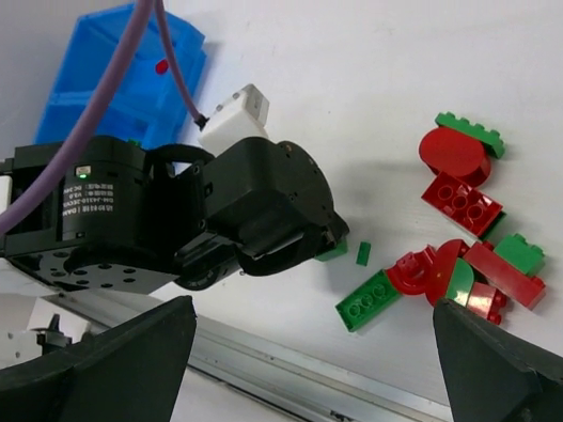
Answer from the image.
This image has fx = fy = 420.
With respect to the gripper tips, the lateral displacement of the green plate seen at (369, 301) is 0.044 m to the right.
Measured along the approach axis, the fingertips are short of the green plate seen at (369, 301) by 0.147 m.
